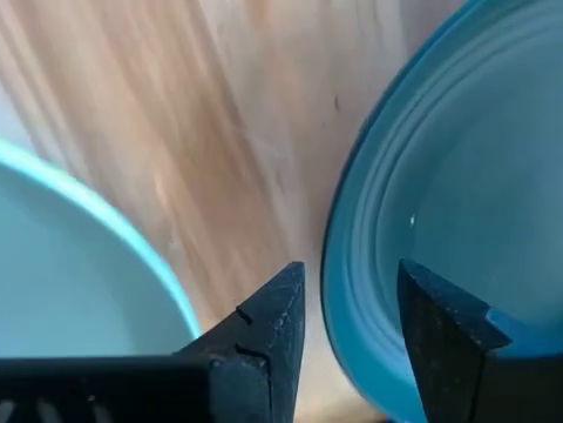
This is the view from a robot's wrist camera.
Prompt: Between the spot at (154, 338) and the spot at (79, 128), how far is it?
Options: 38 mm | 82 mm | 18 mm
Response: 82 mm

Prompt: How far apart are the spot at (541, 290) and the spot at (427, 51) in real space, point to point?
Options: 68 mm | 211 mm | 120 mm
Response: 120 mm

Prompt: The spot at (348, 94) is how far from the spot at (527, 286)?
Options: 67 mm | 117 mm
Response: 117 mm

Prompt: What depth does the camera see the spot at (79, 128) at?
Options: 243 mm | 487 mm | 978 mm | 121 mm
Response: 121 mm

Prompt: How far away does the spot at (511, 27) sit from the point where this was shot?
Options: 112 mm | 437 mm | 57 mm | 222 mm
Response: 112 mm

Prompt: What's the depth of the spot at (154, 338) in this frame?
Options: 659 mm | 73 mm | 317 mm | 153 mm
Response: 153 mm

